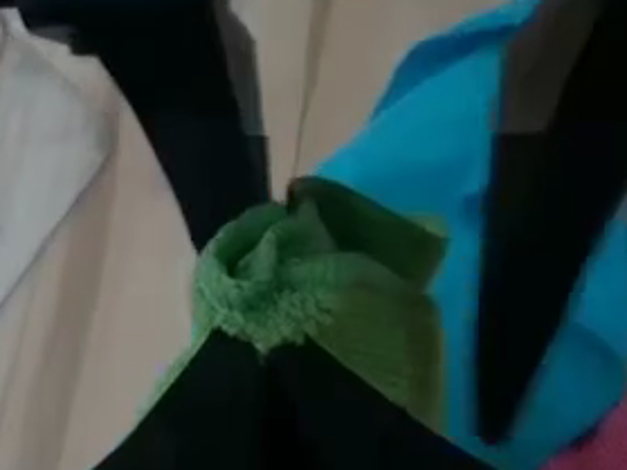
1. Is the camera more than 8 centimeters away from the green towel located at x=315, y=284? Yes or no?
Yes
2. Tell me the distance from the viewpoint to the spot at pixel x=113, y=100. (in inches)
17.4
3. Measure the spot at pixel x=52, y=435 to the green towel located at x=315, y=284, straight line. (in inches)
12.5
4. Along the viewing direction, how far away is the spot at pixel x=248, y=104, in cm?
12.1
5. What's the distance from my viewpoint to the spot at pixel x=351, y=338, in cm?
10.6
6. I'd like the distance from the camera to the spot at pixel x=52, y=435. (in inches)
14.7
